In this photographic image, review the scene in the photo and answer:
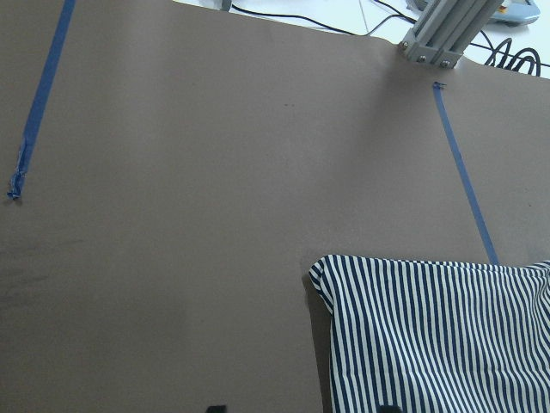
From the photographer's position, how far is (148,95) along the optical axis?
1.159 feet

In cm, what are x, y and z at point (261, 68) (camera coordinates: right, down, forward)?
(-1.4, -14.3, 40.8)

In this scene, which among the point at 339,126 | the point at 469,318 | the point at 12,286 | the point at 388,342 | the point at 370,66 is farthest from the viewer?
the point at 370,66

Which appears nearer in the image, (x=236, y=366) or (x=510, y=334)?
(x=236, y=366)

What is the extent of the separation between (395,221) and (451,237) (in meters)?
0.056

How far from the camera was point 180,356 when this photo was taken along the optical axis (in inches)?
10.12

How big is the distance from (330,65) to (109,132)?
0.802ft

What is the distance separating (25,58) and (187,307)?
25.6cm

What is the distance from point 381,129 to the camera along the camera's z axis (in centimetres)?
40.9

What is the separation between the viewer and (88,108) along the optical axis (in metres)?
0.330

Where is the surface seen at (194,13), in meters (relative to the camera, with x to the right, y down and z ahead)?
(-0.085, -0.206, 0.422)

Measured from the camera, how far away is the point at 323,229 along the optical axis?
0.333 metres

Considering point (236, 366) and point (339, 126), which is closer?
point (236, 366)

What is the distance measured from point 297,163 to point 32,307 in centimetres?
22.9

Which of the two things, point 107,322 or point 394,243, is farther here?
point 394,243

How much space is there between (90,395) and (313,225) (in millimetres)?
195

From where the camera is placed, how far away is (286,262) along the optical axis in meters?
0.309

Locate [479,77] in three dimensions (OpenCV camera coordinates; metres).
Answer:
(0.257, -0.166, 0.502)

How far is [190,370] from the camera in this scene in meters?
0.255

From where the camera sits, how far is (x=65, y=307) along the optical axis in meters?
0.253

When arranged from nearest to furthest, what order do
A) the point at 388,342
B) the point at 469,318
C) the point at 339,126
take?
1. the point at 388,342
2. the point at 469,318
3. the point at 339,126

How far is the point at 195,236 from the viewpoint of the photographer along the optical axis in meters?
0.300

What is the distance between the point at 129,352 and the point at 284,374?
4.00 inches
